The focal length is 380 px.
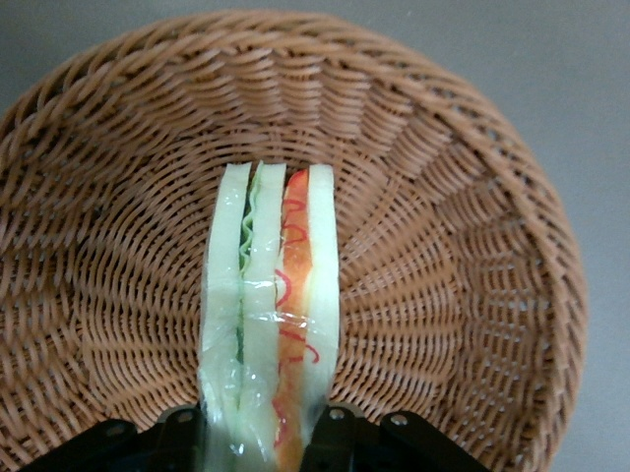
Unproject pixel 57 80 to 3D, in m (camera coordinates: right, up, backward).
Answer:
(-0.101, 0.063, -0.147)

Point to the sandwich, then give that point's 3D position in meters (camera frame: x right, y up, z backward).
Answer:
(271, 324), at (-0.017, -0.030, -0.137)

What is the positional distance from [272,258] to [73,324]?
140 mm

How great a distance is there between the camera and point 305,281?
0.143m

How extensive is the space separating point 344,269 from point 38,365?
0.167 metres

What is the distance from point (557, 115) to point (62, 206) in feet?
0.868

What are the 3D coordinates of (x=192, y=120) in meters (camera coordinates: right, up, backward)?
(-0.061, 0.058, -0.184)

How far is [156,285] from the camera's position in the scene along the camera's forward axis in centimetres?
20.6

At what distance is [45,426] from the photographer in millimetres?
199

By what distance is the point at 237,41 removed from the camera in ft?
0.479

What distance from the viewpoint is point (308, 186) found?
0.543ft

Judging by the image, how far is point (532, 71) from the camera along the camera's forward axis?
0.677 feet

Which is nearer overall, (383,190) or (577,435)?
(383,190)

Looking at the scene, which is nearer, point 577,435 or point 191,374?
point 191,374

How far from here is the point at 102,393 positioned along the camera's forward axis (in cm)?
21.7

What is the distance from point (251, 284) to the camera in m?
0.141

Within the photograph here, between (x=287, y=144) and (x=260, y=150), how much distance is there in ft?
0.048
